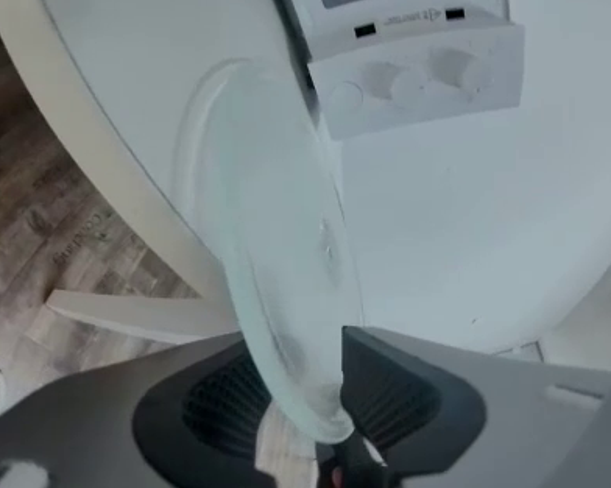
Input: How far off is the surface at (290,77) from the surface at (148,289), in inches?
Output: 33.5 inches
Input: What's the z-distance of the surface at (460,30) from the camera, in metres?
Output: 0.146 metres
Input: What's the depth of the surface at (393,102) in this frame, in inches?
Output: 8.1 inches
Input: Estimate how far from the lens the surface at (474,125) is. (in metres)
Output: 0.538 metres
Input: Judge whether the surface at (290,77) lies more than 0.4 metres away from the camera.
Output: Nope
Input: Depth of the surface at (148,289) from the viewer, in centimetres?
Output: 76.5 centimetres
